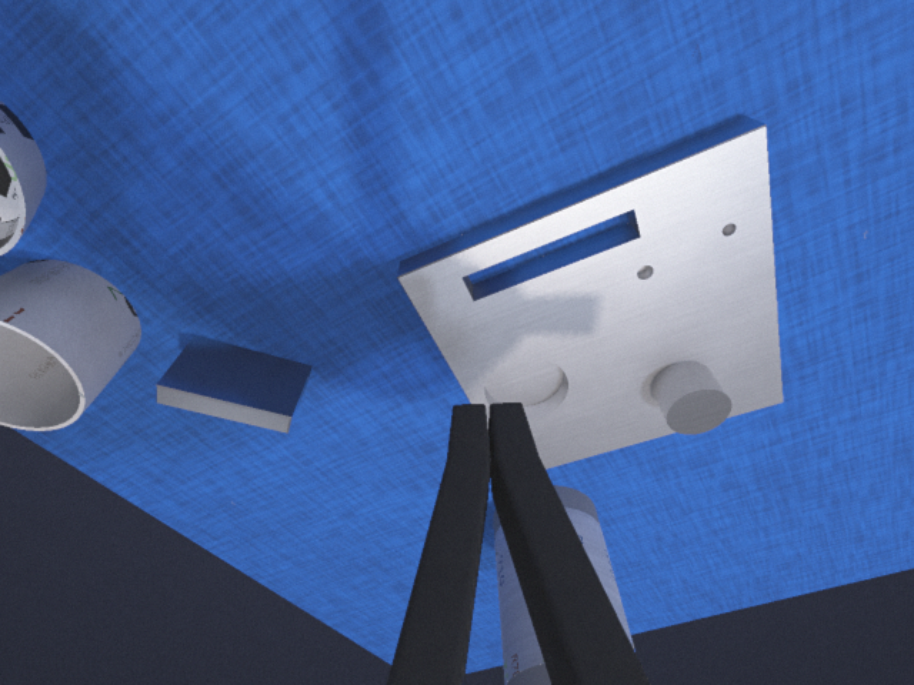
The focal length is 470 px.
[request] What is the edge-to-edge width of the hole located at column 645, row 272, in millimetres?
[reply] 6
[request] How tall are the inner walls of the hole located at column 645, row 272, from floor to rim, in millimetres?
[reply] 7
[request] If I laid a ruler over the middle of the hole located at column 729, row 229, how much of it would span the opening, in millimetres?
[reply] 5
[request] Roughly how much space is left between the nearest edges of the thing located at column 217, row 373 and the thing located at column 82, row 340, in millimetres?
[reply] 22
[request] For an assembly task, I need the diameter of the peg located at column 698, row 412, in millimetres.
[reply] 27
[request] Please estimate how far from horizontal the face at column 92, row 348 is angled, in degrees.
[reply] 88
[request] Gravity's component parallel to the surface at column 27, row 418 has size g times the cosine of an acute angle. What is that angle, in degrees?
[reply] 1
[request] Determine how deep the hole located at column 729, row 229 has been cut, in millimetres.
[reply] 6
